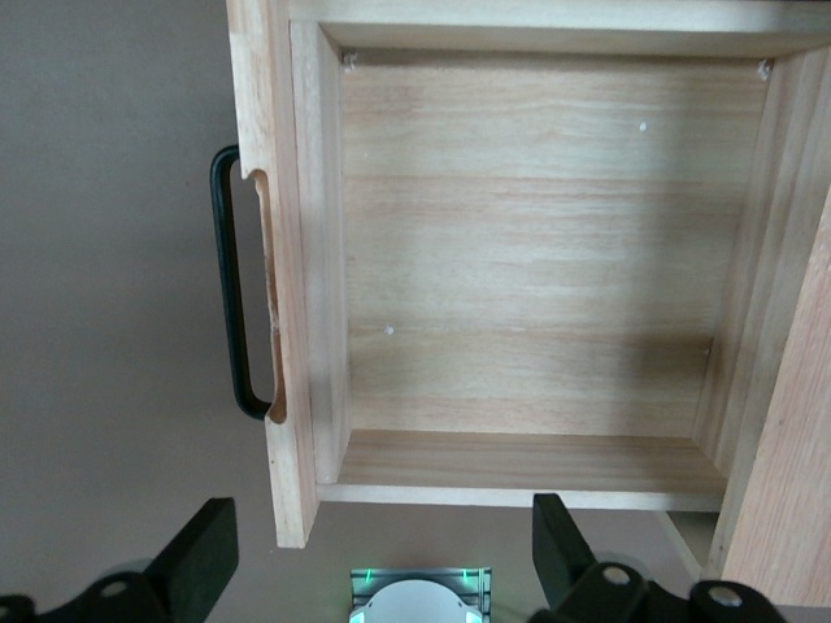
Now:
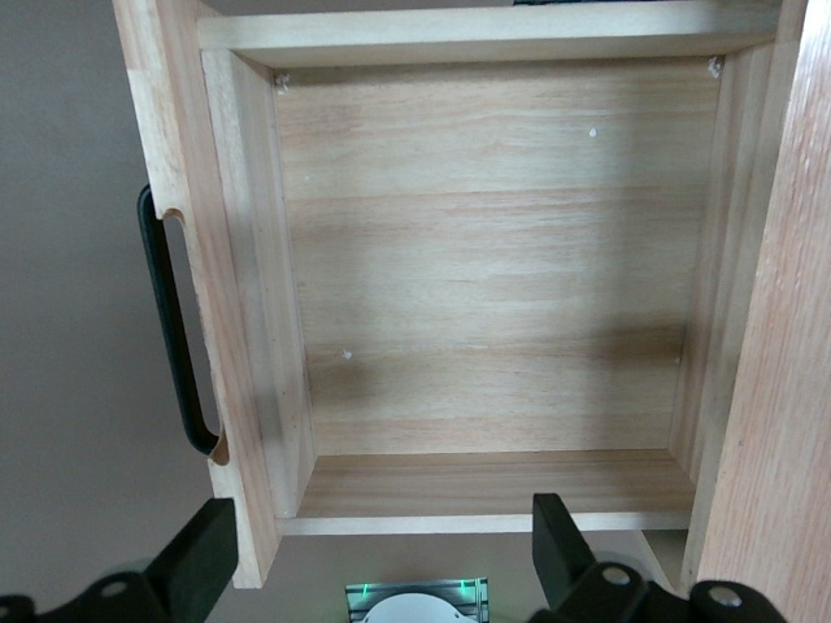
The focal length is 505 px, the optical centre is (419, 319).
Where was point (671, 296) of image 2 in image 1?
[705, 289]
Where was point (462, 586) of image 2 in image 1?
[465, 575]
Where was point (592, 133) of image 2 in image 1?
[642, 127]
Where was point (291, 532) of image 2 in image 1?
[330, 498]
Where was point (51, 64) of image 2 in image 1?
[100, 37]
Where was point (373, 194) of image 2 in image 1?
[428, 174]
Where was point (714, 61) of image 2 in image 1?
[764, 64]
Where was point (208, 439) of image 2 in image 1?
[256, 404]
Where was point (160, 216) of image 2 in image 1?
[245, 175]
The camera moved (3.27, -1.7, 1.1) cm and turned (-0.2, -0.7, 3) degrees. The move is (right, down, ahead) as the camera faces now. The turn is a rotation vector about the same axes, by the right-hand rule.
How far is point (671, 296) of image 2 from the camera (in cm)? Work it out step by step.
In image 1: (705, 289)
Lens distortion: small
Corrected for the turn = (705, 289) rotated by (0.2, 0.7, -3) degrees = (711, 272)
Disparity in x = 711 - 671 = 40 px
Pixels from centre = 711 - 419 = 292 px
Depth = (focal length * move right - pixels from centre * move ahead) / disparity = (505 * 3.27 - 292 * 1.1) / 40 = (1651.35 - 321.2) / 40 = 1330.15 / 40 = 33.3 cm
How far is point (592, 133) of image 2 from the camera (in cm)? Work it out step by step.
In image 1: (642, 127)
Lens distortion: small
Corrected for the turn = (642, 127) rotated by (0.2, 0.7, -3) degrees = (639, 112)
Disparity in x = 639 - 592 = 47 px
Pixels from centre = 639 - 419 = 220 px
Depth = (focal length * move right - pixels from centre * move ahead) / disparity = (505 * 3.27 - 220 * 1.1) / 47 = (1651.35 - 242) / 47 = 1409.35 / 47 = 30.0 cm
